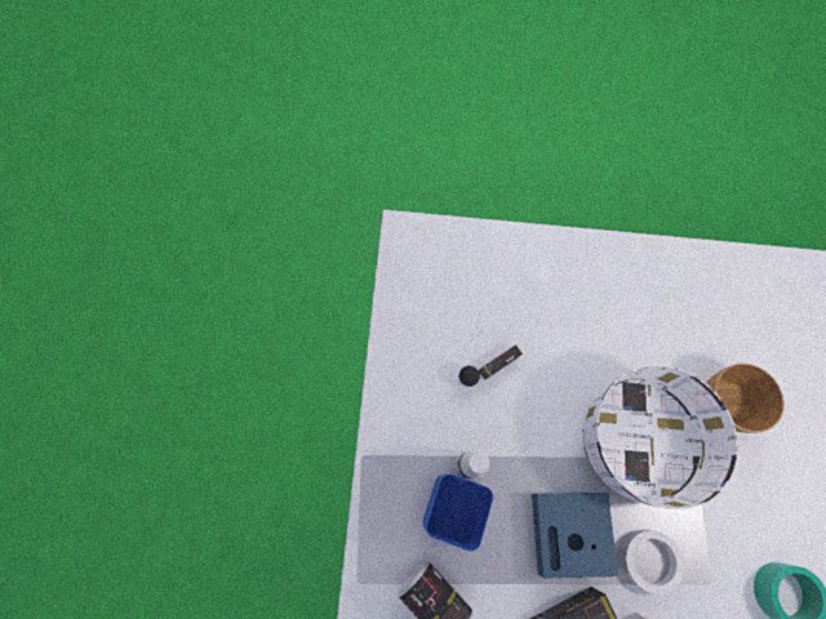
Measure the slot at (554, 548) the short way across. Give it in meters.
0.018 m

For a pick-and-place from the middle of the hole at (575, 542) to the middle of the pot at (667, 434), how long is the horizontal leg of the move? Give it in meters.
0.232 m

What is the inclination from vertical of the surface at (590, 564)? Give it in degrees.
90 degrees

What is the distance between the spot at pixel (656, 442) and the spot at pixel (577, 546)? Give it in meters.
0.246 m

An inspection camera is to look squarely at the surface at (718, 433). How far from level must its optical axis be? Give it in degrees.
4 degrees

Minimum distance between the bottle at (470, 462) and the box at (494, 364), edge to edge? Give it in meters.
0.139 m

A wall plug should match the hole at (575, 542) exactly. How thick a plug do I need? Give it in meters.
0.029 m

